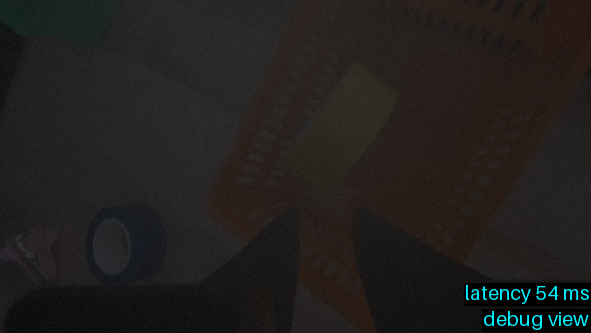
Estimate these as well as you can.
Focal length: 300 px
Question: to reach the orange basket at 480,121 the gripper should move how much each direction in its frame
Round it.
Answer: Move 8 centimeters to the right, 2 centimeters up and 6 centimeters forward.

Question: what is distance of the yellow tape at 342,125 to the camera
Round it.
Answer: 12 centimeters from the camera.

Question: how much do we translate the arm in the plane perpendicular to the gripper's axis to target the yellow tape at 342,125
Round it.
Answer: 1 centimeter to the right and 3 centimeters up should do it.

